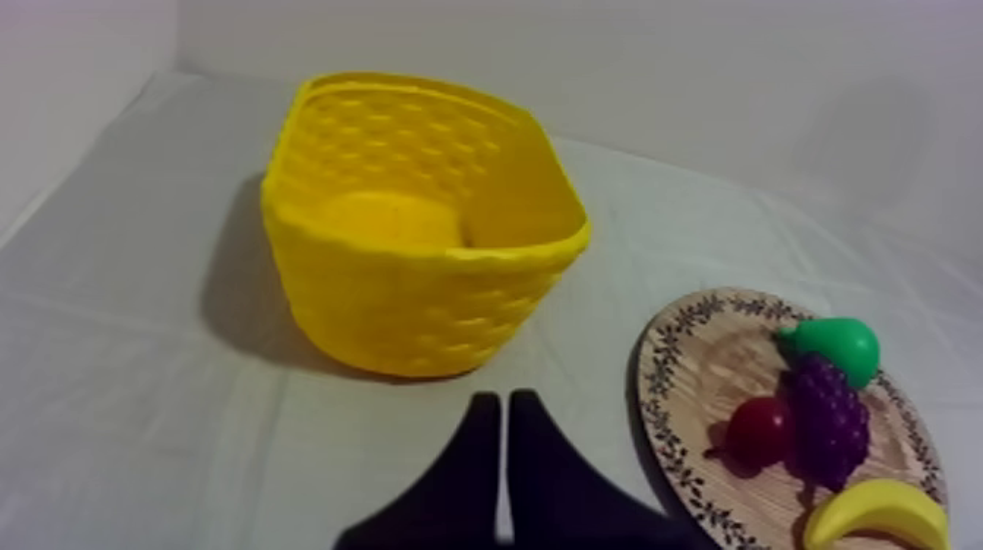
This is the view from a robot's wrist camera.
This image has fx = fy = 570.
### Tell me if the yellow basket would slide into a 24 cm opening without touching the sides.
Yes.

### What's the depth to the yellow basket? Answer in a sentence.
The yellow basket is at a depth of 29.5 cm.

